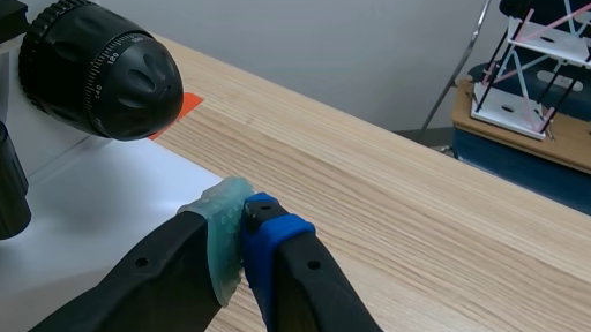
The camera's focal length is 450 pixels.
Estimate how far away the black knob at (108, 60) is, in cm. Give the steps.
Real size ≈ 5.2 cm
Edges: (75, 127), (129, 19)
Size in the image = √((129 - 75)² + (127 - 19)²) = 121 px
Distance = focal length × real size / size in the image = 450 × 5.2 / 121 = 19.3 cm
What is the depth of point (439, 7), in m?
1.146
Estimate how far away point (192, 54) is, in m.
0.460
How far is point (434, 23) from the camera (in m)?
1.176
